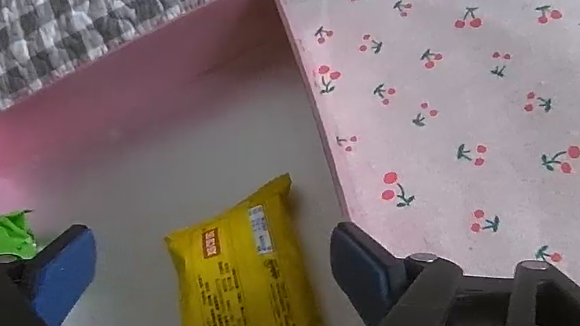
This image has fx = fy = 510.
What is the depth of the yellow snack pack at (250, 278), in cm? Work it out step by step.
Physical size ≈ 5.4 cm
Edges: (178, 300), (306, 263)
Size in the image = √((306 - 178)² + (300 - 263)²) = 133 px
Depth = focal length · physical size / size in the image = 510 · 5.4 / 133 = 20.7 cm
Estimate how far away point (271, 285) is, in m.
0.19
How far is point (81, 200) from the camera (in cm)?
30.0
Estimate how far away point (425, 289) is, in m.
0.09
